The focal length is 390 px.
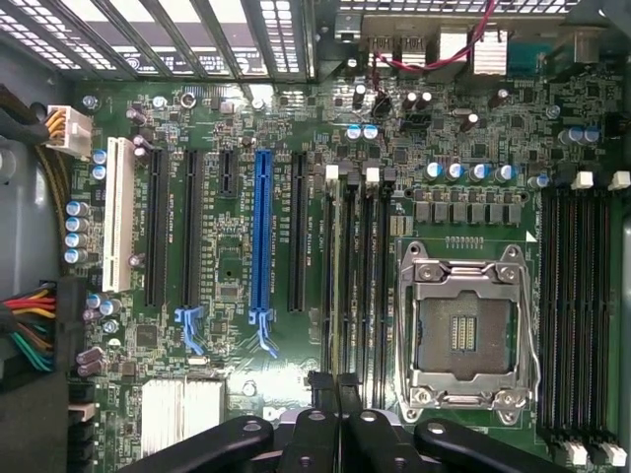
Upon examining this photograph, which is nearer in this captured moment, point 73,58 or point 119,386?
point 73,58

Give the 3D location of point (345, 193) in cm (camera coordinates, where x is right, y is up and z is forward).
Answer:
(1.7, 2.7, 22.0)

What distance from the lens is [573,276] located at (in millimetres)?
219

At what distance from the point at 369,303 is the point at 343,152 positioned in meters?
0.09

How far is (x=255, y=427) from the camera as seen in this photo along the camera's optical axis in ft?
0.30

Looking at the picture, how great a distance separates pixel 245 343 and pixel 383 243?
9.7cm

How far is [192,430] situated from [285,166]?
15.9 centimetres

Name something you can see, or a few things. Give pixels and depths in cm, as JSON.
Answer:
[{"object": "finned silver heatsink", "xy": [182, 408], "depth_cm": 21.7}, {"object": "CPU socket", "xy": [463, 330], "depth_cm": 21.9}]

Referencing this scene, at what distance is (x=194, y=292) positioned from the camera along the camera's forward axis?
223mm

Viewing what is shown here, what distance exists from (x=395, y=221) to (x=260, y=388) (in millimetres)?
124

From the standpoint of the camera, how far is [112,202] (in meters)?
0.21

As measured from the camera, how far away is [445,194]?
0.731 ft

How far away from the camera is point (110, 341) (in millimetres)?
225

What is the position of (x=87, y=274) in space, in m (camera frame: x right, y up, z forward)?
(-0.133, -0.020, 0.225)

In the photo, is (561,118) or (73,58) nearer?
(73,58)

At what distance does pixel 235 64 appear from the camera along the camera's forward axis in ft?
0.68

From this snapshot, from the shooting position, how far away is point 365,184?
213 millimetres
